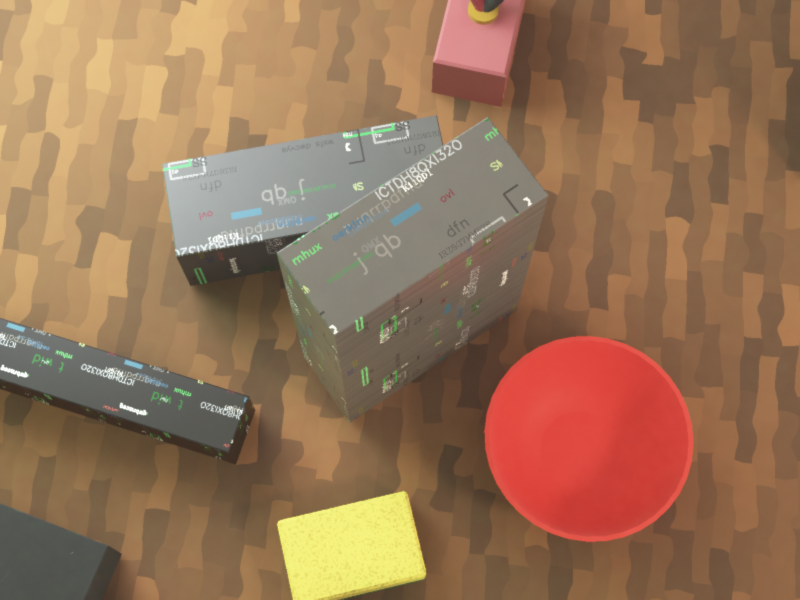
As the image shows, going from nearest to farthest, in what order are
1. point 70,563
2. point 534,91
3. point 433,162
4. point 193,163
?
1. point 433,162
2. point 70,563
3. point 193,163
4. point 534,91

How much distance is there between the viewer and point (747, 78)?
41.22 inches

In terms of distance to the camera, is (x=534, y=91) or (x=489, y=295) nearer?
(x=489, y=295)

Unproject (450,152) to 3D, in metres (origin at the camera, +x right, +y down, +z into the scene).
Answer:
(0.028, -0.083, 0.784)

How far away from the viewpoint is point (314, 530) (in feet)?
3.028

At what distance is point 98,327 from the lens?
991mm

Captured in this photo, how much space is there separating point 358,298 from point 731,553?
1.159 feet

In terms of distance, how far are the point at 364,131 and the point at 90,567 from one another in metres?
0.343

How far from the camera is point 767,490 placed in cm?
95.7

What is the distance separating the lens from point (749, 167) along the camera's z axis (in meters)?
1.026

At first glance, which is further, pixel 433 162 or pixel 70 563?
pixel 70 563

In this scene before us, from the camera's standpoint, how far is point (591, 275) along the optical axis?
100.2cm

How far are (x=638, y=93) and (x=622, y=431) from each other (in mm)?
259

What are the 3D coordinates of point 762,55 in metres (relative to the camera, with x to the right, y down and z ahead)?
(0.273, -0.184, 1.052)

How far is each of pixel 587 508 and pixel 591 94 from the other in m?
0.311

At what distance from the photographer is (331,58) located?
105.2cm

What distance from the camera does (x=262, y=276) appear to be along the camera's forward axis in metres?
1.002

